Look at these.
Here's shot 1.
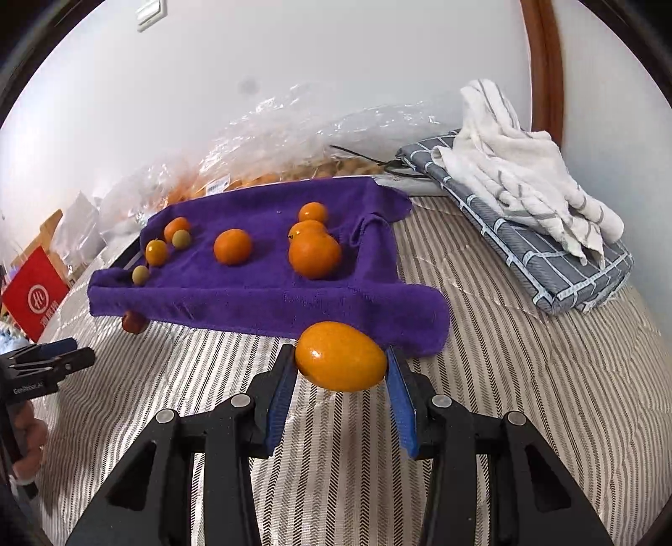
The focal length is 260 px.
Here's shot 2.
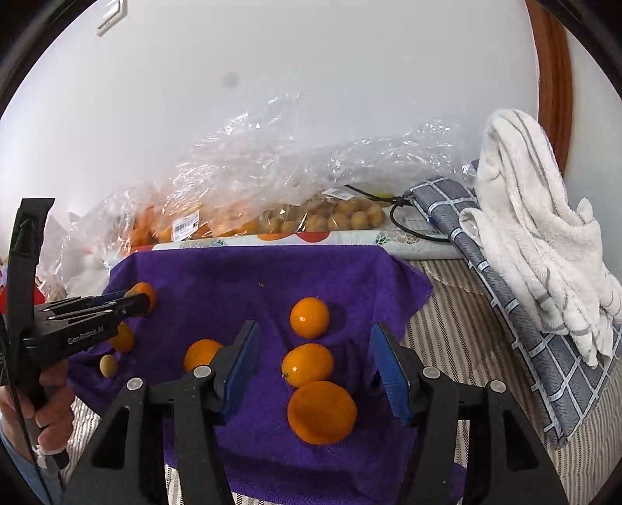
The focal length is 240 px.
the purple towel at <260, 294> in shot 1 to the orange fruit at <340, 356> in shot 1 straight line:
3 inches
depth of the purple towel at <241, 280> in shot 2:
10 inches
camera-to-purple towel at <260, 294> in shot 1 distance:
6 inches
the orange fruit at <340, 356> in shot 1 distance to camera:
4 inches
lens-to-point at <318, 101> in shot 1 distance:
13 inches
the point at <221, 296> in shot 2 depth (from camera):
9 inches
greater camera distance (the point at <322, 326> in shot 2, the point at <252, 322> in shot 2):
the point at <322, 326> in shot 2
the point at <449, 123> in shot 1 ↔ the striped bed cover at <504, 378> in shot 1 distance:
15 inches
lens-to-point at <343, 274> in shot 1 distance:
8 inches
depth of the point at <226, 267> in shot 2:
10 inches
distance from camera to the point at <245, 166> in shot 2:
12 inches
